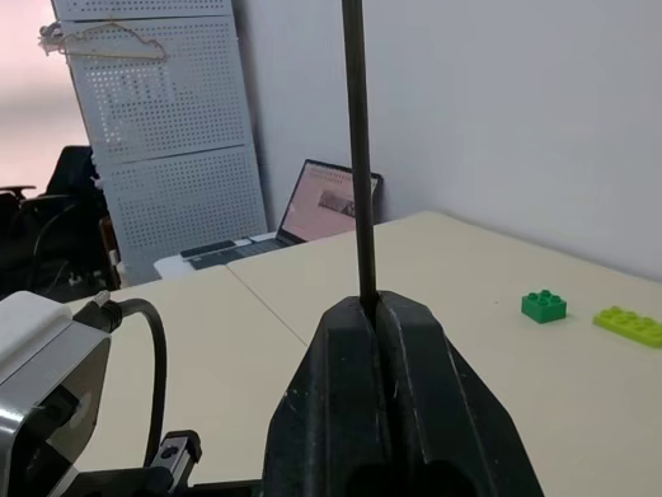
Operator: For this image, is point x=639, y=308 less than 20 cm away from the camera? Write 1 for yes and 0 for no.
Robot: 0
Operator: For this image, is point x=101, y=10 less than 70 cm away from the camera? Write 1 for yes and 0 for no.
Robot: 0
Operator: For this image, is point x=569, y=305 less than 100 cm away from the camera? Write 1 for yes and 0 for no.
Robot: 1
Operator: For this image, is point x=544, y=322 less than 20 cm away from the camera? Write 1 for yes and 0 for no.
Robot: 0
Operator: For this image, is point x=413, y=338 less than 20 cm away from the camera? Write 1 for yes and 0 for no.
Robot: 1
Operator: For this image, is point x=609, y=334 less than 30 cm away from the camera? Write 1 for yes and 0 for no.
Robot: 0
